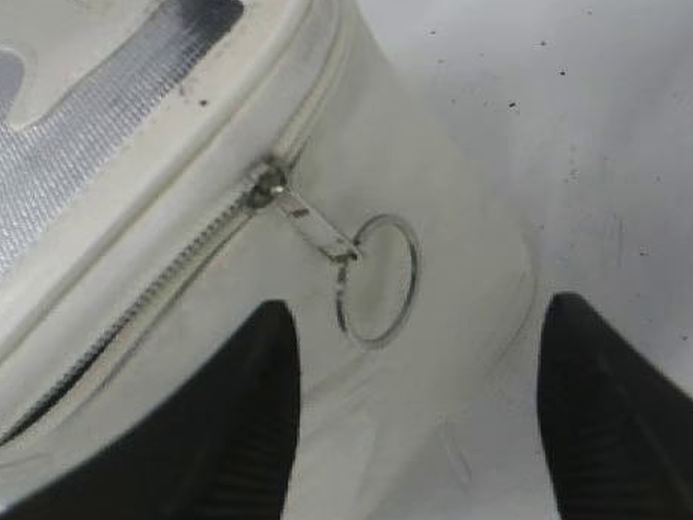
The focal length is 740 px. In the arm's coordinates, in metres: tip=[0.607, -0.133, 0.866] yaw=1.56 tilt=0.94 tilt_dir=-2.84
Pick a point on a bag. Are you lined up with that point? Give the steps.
Bag: at (180, 156)
Going straight down, the gripper lands at: (564, 449)
Gap right in the picture ≈ -0.035 m
Gap up in the picture ≈ 0.035 m
Picture right, in the arm's axes = (cos(yaw), sin(yaw)) = (cos(1.56), sin(1.56)) = (0.011, 1.000)
Picture up, in the arm's axes = (-sin(yaw), cos(yaw)) = (-1.000, 0.011)
Move = gap right × picture right + gap up × picture up = -0.035 × (0.011, 1.000) + 0.035 × (-1.000, 0.011) = (-0.035, -0.035) m
Goal = tip + move = (0.607, -0.133) + (-0.035, -0.035) = (0.572, -0.168) m
Distance to move = √((-0.035)² + (-0.035)²) = 0.049 m
Lined up (within 0.02 m)? 0.049 ≥ 0.02, so no
